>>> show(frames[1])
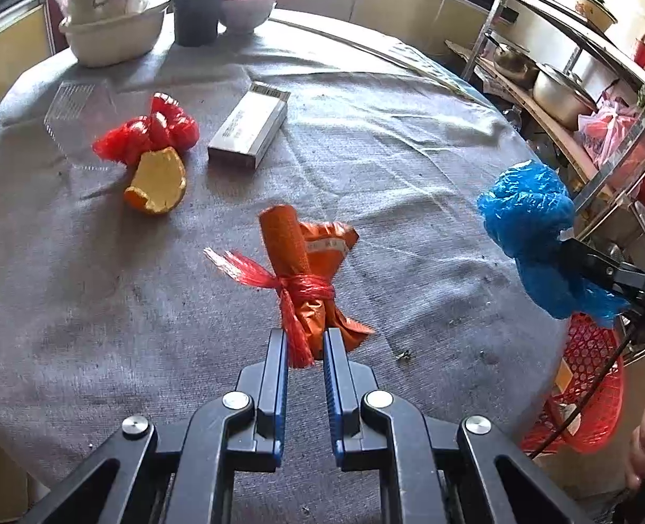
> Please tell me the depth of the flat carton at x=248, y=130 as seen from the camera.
27.3 centimeters from the camera.
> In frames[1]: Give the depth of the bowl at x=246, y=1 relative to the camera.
Estimated at 38.6 centimeters.
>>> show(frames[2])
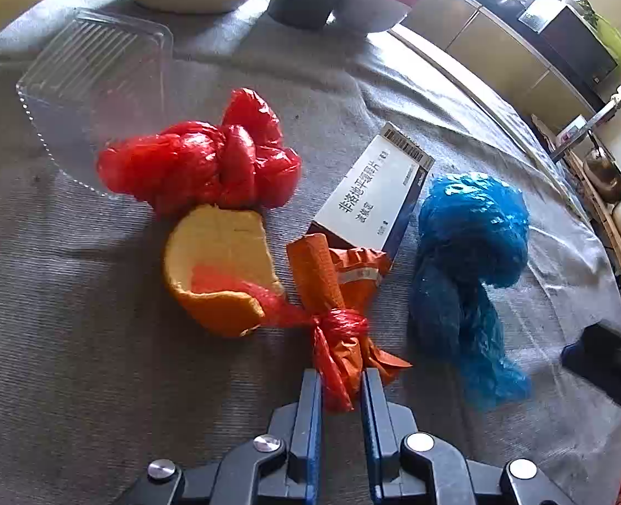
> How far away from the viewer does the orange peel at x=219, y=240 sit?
Maybe 12.9 centimeters.
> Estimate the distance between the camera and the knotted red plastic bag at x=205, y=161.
Close to 12.7 centimeters.
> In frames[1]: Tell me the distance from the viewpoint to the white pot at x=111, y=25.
The depth is 27.5 centimeters.
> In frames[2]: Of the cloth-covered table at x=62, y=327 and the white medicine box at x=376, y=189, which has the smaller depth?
The cloth-covered table is the nearer one.
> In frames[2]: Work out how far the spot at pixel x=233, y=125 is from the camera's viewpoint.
13.9 centimeters from the camera.
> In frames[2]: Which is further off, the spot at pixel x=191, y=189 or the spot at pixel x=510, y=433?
The spot at pixel x=510, y=433 is further away.
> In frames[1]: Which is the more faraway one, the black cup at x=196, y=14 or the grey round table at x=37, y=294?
I think the black cup.
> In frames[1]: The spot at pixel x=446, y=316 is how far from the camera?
Maybe 23.2 centimeters.
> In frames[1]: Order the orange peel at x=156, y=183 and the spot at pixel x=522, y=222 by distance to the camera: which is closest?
The spot at pixel x=522, y=222 sits closer.
